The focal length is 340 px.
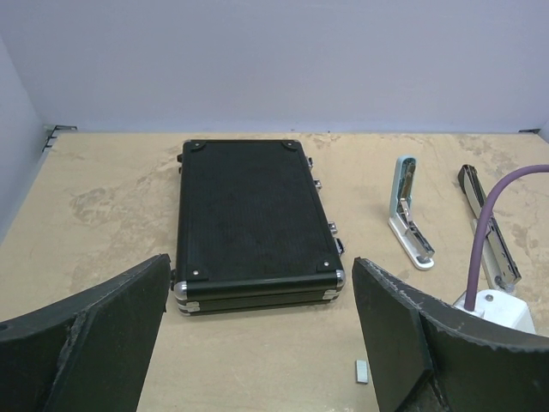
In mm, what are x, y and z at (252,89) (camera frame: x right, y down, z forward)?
(-55, -241, 676)

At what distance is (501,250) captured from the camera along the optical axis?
505 millimetres

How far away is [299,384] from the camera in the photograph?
371mm

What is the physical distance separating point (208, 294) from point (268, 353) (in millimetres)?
100

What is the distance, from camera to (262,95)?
0.69m

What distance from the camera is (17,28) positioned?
54.1 cm

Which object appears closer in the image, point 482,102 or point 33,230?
point 33,230

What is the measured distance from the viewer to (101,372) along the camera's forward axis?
89 millimetres

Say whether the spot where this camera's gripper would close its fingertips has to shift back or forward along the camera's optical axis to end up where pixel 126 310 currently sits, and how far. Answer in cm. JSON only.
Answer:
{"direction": "back", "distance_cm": 4.5}

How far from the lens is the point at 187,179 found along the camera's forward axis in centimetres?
49.5

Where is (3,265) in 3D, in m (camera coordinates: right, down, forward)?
(-0.364, 0.075, 0.435)

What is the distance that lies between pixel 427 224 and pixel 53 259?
575 mm

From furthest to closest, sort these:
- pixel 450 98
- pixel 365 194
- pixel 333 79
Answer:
1. pixel 450 98
2. pixel 333 79
3. pixel 365 194

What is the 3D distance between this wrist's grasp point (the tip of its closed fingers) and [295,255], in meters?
0.28

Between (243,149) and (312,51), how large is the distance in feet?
0.82

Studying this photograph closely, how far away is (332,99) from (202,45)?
0.28 meters

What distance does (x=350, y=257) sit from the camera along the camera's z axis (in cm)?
50.5

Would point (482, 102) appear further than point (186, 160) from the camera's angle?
Yes

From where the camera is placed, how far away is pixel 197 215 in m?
0.45

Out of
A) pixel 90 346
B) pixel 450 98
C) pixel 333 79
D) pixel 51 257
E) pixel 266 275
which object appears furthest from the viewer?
pixel 450 98

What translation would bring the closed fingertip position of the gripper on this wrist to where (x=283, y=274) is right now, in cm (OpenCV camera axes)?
(1.2, 5.4, 25.1)

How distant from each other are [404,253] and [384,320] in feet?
1.46

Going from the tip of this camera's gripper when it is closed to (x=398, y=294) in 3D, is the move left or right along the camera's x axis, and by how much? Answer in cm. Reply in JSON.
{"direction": "right", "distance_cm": 4.3}

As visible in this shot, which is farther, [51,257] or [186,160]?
[186,160]

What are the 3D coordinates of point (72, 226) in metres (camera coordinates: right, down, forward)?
(-0.307, 0.026, 0.490)

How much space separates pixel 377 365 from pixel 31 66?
28.86 inches

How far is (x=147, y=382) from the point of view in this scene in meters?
0.36
